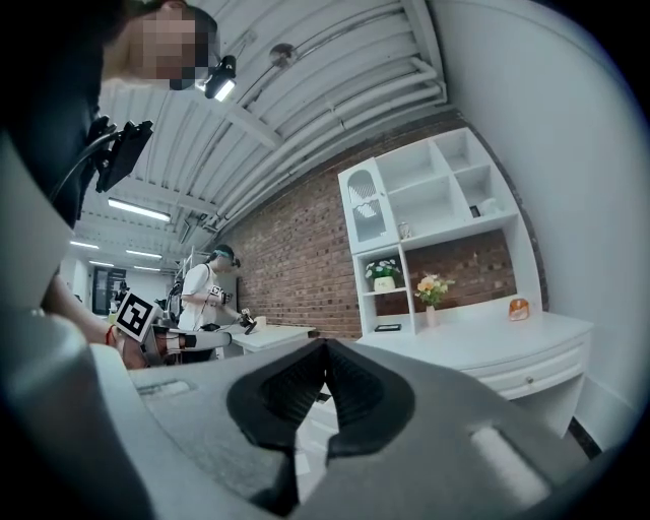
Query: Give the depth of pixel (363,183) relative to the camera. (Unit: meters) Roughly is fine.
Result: 1.0 metres.
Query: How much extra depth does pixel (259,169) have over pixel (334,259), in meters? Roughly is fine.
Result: 0.2 metres.
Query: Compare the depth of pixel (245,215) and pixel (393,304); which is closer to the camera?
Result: Pixel (393,304).
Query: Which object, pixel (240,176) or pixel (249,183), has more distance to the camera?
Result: Pixel (240,176).
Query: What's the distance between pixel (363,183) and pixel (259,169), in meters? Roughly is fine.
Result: 1.4 metres.
